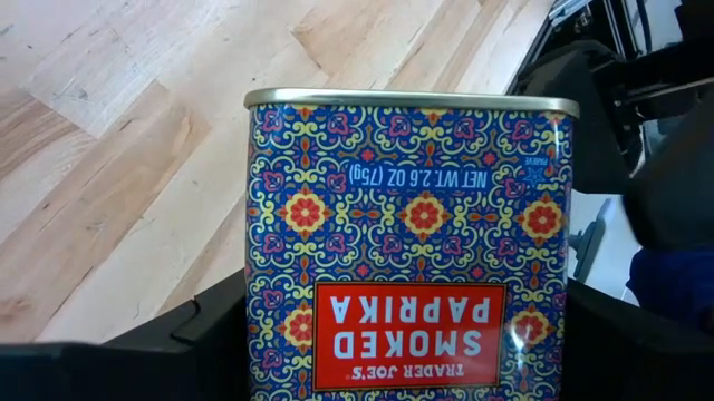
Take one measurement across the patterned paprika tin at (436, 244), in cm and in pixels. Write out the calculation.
Physical size ≈ 6.1 cm
Edges: (247, 244), (566, 244)
Size in the image = 566 − 247 = 319 px
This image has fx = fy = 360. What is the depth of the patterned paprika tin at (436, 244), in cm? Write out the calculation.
Depth = focal length × physical size ÷ size in the image = 360 × 6.1 ÷ 319 = 6.9 cm
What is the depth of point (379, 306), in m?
0.068
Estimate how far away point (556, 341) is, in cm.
7.0
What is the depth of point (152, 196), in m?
0.224
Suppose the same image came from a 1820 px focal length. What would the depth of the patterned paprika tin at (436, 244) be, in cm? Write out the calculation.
Depth = focal length × physical size ÷ size in the image = 1820 × 6.1 ÷ 319 = 34.8 cm
